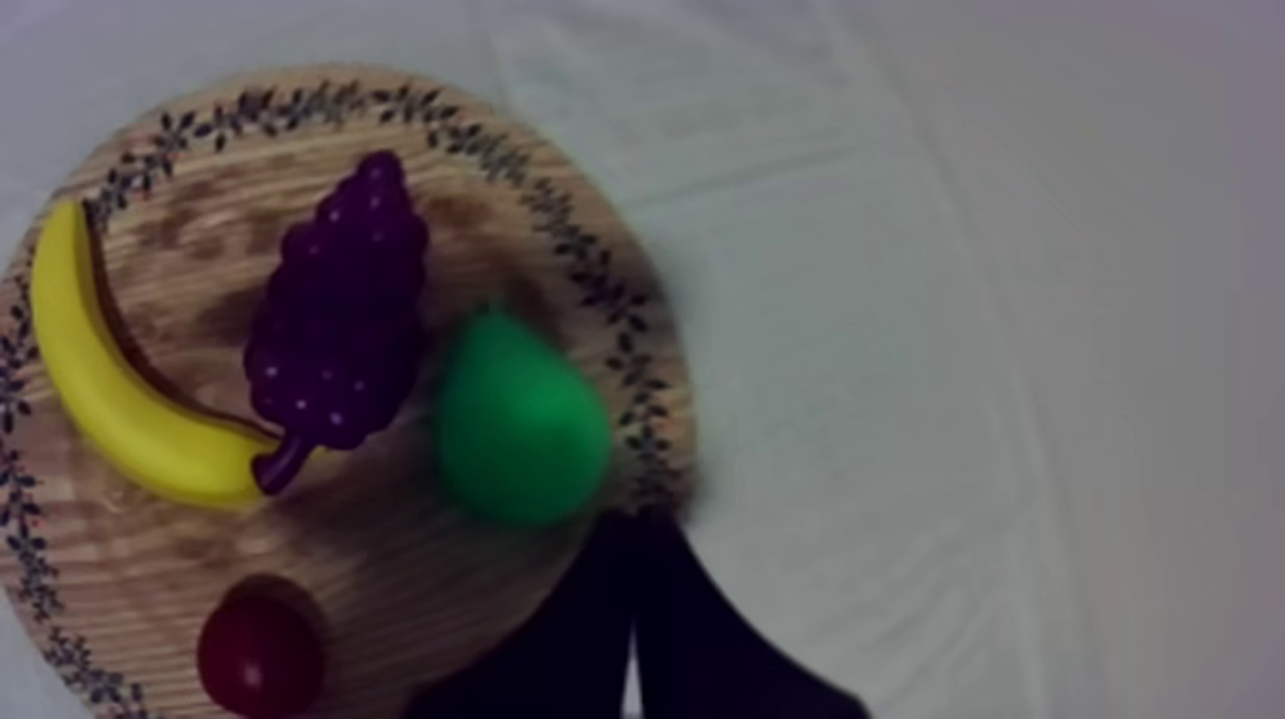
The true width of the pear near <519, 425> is 6.2 centimeters.
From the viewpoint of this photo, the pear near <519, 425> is 23.5 centimeters away.
